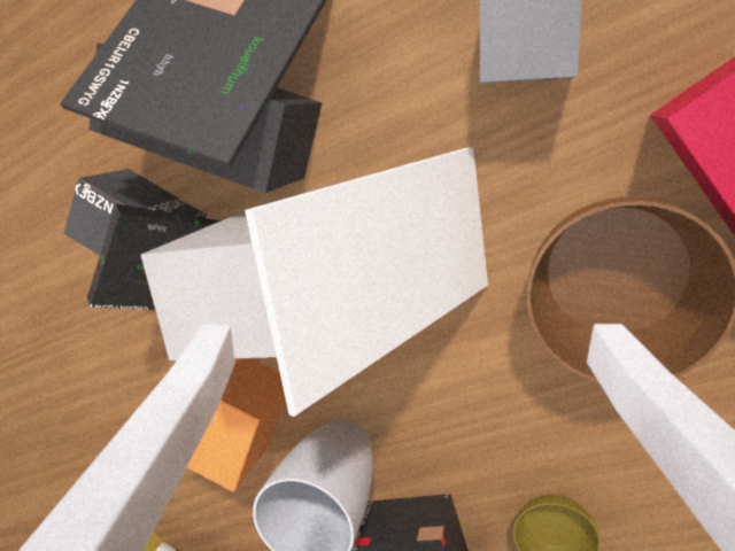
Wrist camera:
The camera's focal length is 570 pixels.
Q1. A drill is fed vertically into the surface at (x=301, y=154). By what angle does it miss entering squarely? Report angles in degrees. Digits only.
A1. 90

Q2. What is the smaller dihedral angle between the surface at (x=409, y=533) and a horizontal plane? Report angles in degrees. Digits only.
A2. 90

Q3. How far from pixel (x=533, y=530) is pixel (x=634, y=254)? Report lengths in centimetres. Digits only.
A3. 21

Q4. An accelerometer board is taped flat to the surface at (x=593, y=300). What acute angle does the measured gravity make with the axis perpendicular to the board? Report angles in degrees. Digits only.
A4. 0

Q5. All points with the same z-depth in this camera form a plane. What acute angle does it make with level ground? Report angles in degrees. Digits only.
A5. 23

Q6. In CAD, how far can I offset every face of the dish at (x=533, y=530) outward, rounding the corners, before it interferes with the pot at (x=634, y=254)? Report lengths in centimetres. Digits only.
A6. 11

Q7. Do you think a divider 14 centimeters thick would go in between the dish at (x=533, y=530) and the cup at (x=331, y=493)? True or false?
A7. False.

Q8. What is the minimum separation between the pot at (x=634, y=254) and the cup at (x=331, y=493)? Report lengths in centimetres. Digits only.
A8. 15

